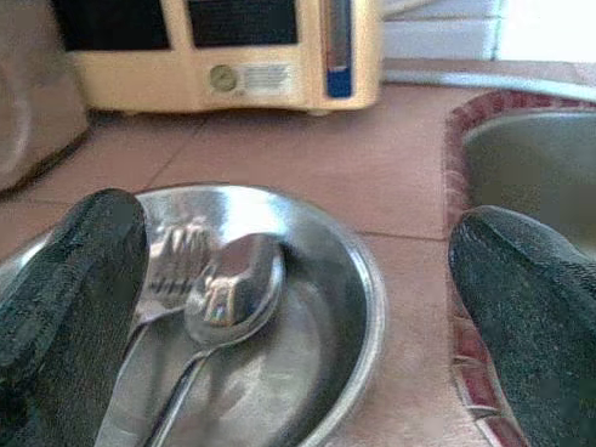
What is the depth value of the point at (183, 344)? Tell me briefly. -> 8.0 inches or so.
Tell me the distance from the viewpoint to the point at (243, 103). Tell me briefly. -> I'd say 13.4 inches.
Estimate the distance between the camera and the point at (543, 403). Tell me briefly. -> It's roughly 3.0 inches from the lens.
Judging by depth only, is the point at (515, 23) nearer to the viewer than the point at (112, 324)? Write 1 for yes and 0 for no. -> 0
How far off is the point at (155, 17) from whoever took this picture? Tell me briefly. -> 12.3 inches, roughly.
